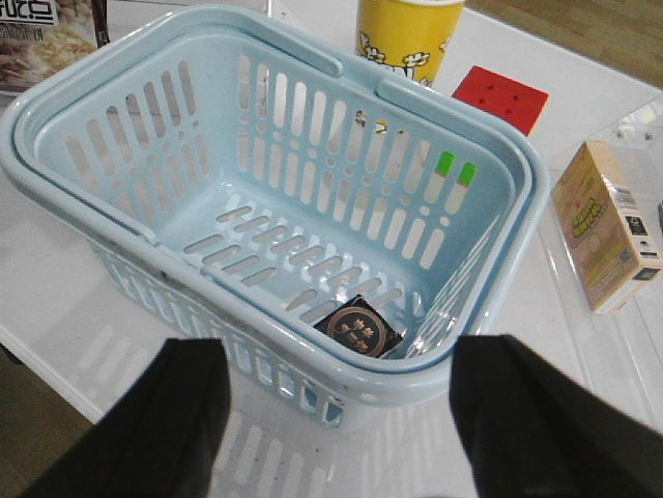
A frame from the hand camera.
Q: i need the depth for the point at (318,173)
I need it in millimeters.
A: 465 millimeters
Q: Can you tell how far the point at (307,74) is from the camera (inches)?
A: 15.9 inches
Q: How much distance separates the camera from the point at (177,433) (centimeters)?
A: 7.9 centimeters
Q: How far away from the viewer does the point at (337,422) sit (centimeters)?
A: 38.7 centimeters
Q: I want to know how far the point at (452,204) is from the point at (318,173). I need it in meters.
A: 0.125 meters
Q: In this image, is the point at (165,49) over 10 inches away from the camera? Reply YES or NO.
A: YES
